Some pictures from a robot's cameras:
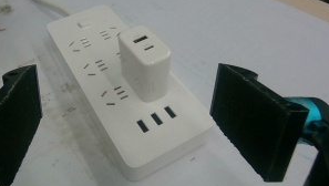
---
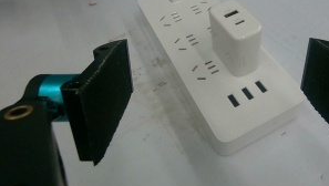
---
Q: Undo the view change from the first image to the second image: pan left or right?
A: Right
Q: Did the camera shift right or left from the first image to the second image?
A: Left
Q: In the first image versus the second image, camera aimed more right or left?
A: Right
